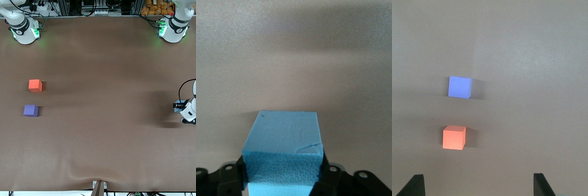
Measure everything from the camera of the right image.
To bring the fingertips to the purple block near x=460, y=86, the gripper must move 0.076 m left, 0.082 m up and 0.388 m forward.
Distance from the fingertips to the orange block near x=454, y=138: 0.424 m.
